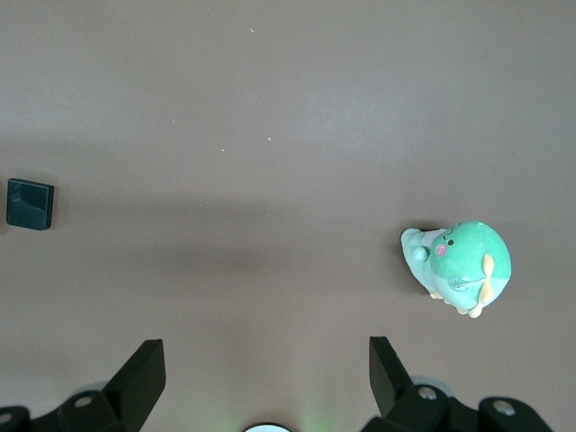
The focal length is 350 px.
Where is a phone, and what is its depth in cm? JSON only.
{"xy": [30, 202], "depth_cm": 61.0}
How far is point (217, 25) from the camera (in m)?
0.573
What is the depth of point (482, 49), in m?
0.568
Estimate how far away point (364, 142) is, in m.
0.600
